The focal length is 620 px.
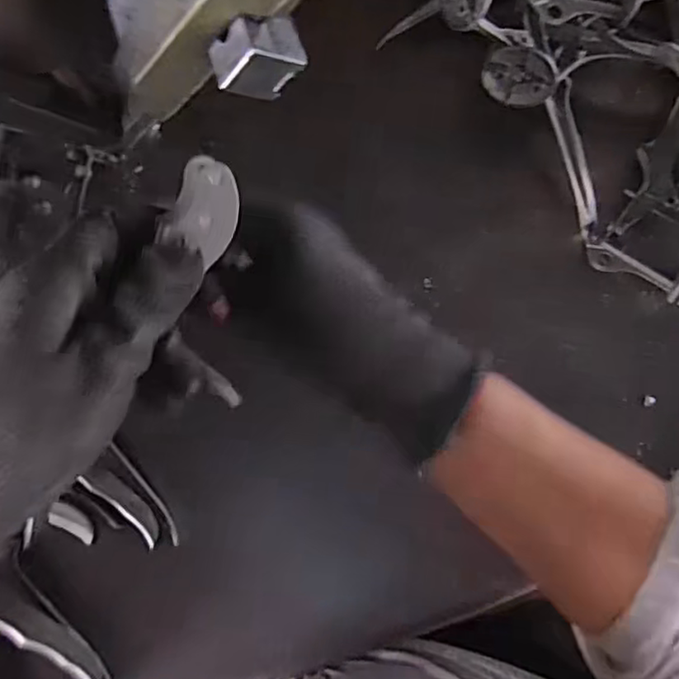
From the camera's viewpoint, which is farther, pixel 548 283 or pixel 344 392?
pixel 548 283

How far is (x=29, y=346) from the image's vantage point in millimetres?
208

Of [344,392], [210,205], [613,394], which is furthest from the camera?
[613,394]

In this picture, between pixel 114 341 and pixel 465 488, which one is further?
pixel 465 488

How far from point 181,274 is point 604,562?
0.200m

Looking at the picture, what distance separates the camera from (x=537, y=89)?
34.8 cm

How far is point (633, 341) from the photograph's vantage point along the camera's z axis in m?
0.373

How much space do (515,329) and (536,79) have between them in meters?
0.151

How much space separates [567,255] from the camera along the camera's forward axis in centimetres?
38.2

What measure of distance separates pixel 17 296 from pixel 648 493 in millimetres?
248

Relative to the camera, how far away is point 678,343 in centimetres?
37.3

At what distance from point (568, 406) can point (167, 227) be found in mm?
258

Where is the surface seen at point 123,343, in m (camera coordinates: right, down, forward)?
(-0.072, 0.000, 0.215)

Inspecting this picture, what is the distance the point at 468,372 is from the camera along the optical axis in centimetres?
25.2

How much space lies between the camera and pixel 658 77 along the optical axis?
39.6 cm

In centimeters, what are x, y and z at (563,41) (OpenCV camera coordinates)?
(14.2, -18.8, 36.6)

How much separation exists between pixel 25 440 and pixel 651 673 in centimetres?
24.0

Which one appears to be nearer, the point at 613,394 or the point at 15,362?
the point at 15,362

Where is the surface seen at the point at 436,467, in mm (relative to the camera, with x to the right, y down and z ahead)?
(42, 53, 265)

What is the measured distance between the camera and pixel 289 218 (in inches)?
10.59

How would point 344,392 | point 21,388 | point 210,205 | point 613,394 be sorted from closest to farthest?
point 21,388, point 210,205, point 344,392, point 613,394

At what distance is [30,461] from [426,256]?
250mm

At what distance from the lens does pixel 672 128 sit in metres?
0.376
